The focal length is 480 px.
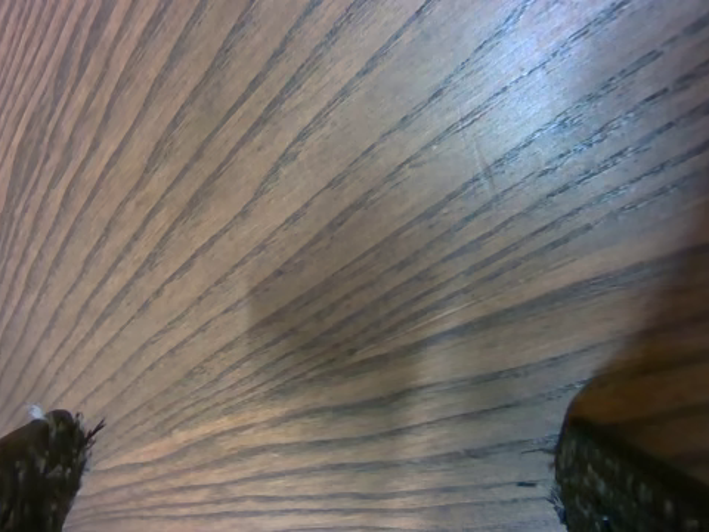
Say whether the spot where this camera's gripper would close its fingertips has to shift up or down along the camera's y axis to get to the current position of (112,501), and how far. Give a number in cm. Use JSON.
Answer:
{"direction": "down", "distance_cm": 7.8}

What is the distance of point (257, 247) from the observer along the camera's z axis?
0.409 feet

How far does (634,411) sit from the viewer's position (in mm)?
91

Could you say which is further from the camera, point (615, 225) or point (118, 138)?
point (118, 138)

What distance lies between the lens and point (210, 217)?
13.0 centimetres

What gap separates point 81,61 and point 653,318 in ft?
0.52

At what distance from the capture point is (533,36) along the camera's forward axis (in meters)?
0.08

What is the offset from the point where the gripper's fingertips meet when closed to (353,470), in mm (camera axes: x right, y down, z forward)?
(5, 23, 39)

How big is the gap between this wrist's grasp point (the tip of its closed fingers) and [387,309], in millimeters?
32

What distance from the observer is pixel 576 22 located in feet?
0.25

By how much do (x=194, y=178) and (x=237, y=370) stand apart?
0.06m

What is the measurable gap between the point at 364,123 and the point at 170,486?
16.7cm

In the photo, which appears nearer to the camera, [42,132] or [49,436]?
[49,436]

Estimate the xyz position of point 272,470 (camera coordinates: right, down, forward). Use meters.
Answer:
(-0.026, 0.065, 0.152)

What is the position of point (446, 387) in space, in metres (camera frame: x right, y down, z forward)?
(0.021, 0.028, 0.110)

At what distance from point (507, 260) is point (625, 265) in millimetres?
20

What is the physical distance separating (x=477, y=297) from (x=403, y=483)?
5.8cm

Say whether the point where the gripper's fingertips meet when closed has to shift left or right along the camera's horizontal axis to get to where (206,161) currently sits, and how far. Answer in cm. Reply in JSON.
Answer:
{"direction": "left", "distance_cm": 3.4}

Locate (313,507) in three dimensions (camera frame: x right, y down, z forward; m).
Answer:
(-0.013, 0.075, 0.147)

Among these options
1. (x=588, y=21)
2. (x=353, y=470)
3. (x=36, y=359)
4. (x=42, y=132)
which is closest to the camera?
(x=588, y=21)

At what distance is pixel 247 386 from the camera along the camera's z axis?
0.14 m

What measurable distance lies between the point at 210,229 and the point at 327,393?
5.5 centimetres

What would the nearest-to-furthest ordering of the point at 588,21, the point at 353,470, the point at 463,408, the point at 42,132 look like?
the point at 588,21 → the point at 463,408 → the point at 353,470 → the point at 42,132

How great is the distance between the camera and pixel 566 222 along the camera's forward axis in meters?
0.09

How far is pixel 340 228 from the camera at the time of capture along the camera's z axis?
0.361ft

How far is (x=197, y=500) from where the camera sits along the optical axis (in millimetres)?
181

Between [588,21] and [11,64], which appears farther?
[11,64]
